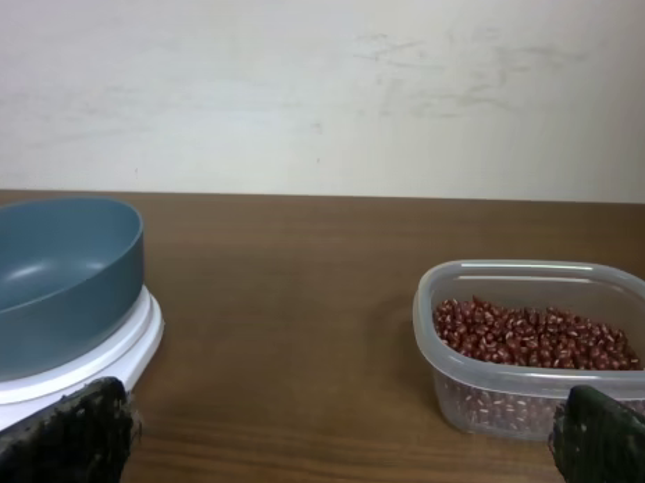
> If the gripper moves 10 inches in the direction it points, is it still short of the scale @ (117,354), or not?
No
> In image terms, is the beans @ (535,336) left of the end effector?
No
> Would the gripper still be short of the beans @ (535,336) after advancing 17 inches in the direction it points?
No
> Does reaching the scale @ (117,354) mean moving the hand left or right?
Left
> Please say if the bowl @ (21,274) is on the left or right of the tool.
Left
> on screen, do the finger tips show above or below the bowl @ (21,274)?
Below
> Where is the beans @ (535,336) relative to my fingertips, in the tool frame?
Right 5.0 inches, down 4.6 inches and forward 7.1 inches
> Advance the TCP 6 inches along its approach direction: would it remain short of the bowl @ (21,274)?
Yes
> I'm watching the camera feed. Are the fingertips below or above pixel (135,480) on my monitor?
Above
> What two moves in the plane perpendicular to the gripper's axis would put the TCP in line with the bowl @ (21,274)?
Left 10.7 inches and down 4.3 inches
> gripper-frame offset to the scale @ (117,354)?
Left 6.4 inches, down 5.2 inches and forward 7.0 inches
